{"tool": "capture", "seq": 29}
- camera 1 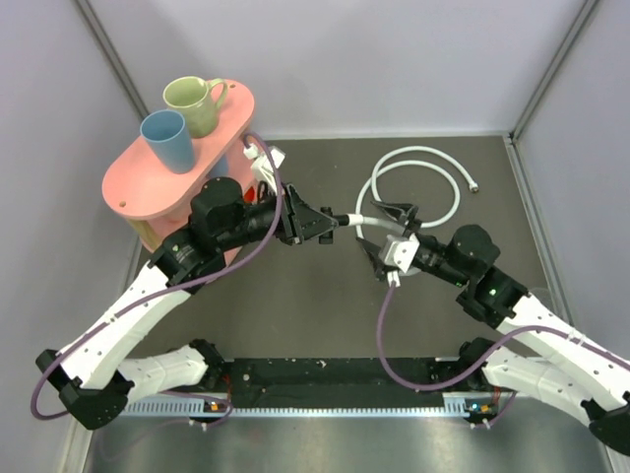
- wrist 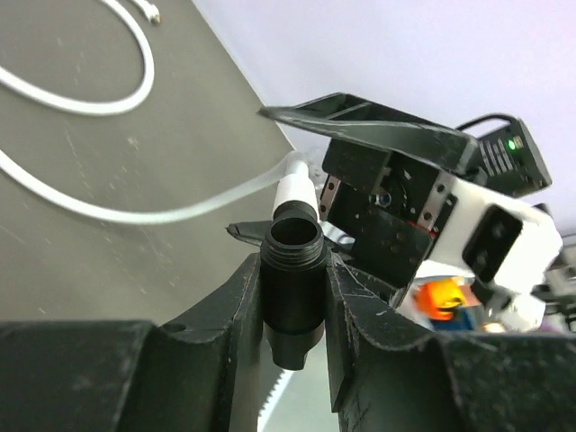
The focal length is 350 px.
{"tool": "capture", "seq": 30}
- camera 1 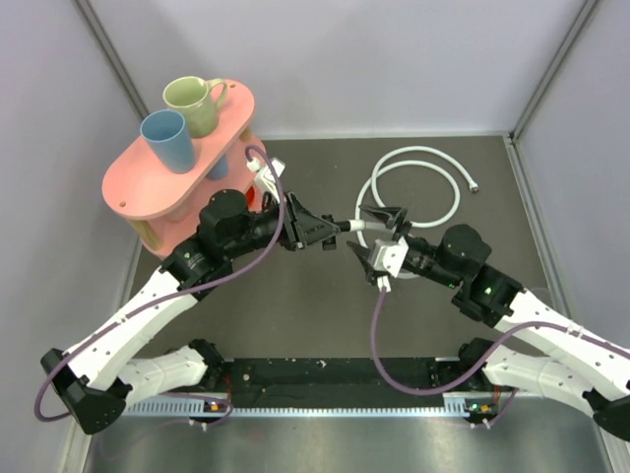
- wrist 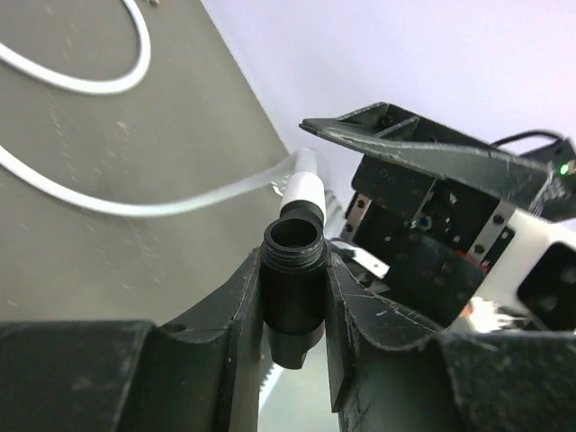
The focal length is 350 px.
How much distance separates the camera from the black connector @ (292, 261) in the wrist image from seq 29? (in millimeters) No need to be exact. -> Close to 117 millimeters.
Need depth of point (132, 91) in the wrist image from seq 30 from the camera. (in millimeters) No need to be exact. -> Approximately 509 millimeters.
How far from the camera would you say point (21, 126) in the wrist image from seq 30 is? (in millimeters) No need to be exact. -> 385 millimeters or so.
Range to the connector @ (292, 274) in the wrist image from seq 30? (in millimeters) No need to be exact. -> 121 millimeters from the camera.
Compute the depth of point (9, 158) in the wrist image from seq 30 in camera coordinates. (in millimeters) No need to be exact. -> Somewhere near 364 millimeters.
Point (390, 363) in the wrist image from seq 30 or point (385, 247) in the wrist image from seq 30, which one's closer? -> Pretty sure it's point (390, 363) in the wrist image from seq 30.
